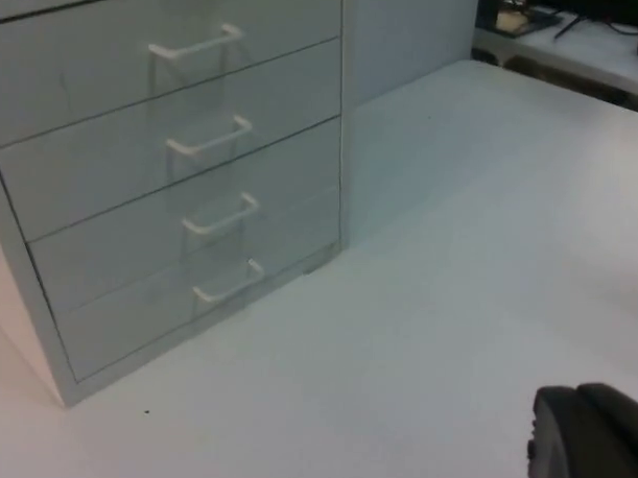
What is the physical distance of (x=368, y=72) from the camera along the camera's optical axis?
1.057 metres

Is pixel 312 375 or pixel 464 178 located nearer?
pixel 312 375

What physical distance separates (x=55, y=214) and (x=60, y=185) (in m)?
0.023

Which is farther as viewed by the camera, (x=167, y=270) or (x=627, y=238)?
(x=627, y=238)

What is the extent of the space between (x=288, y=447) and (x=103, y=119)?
0.964 ft

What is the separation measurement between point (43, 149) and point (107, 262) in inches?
4.45

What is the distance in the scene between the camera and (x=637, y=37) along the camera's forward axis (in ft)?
4.008

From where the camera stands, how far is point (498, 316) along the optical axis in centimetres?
65.3

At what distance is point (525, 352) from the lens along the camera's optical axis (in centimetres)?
61.1

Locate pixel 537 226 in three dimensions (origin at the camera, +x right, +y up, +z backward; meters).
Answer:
(0.265, 0.014, -0.781)

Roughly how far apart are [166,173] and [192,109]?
5.6cm

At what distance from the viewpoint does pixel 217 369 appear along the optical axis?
1.957ft

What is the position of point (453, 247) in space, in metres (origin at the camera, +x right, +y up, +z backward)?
(0.157, -0.010, -0.748)

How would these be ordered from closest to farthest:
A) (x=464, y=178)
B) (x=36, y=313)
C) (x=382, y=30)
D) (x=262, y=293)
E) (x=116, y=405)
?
(x=36, y=313), (x=116, y=405), (x=262, y=293), (x=464, y=178), (x=382, y=30)

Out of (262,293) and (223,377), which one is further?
(262,293)

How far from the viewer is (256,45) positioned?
52.0cm

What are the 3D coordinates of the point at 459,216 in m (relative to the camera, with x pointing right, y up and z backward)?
(0.176, 0.028, -0.802)

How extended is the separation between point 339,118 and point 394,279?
18.8cm

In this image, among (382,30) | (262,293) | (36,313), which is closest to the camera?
(36,313)

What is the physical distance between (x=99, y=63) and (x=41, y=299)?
0.183 meters

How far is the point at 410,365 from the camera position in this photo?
599mm

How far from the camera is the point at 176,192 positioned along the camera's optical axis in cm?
53.4

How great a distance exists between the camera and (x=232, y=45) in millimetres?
504
